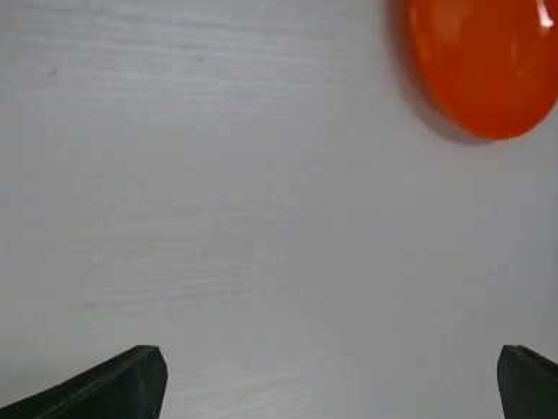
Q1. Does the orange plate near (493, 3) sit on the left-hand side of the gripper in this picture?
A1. No.

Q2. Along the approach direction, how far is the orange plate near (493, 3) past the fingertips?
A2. 28 cm.

